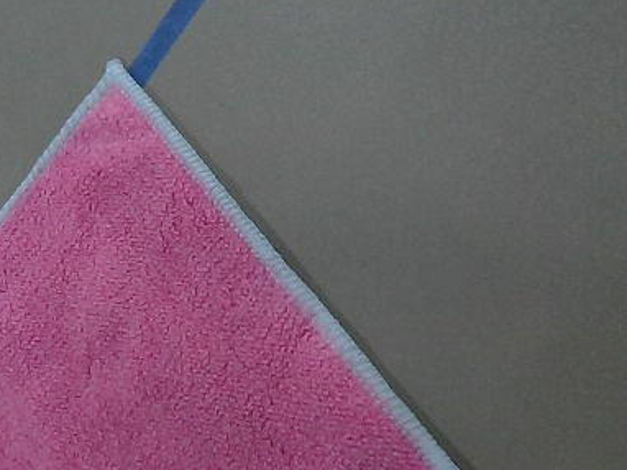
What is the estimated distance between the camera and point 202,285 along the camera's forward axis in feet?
0.836

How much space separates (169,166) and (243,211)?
3.3cm

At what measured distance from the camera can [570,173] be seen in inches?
8.33

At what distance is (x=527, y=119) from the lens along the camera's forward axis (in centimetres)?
21.8

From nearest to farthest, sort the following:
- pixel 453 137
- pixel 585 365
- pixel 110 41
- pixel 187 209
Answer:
pixel 585 365 < pixel 453 137 < pixel 187 209 < pixel 110 41

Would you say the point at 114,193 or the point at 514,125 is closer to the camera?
the point at 514,125

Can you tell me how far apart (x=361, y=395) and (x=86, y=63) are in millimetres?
164

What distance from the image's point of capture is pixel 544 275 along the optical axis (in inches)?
8.34

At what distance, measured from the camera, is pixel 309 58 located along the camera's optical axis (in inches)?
9.77

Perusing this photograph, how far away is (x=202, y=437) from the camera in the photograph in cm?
24.9

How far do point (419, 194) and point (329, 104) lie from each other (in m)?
0.042

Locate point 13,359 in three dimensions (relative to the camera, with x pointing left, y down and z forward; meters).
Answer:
(0.116, 0.048, 0.287)

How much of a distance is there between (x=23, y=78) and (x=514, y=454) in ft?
0.754

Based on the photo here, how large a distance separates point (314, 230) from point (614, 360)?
0.095 meters

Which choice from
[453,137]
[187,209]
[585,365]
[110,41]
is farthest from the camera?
[110,41]

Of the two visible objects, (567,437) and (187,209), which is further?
(187,209)

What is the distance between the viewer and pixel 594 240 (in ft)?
0.680

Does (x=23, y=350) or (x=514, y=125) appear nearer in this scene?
(x=514, y=125)

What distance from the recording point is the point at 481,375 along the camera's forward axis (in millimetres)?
216

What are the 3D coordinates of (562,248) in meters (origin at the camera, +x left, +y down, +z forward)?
(-0.068, 0.004, 0.210)

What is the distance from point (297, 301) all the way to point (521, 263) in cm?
6.9

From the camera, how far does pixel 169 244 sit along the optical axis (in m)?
0.262

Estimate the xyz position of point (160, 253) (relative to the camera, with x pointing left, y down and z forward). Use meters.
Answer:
(0.054, 0.007, 0.264)
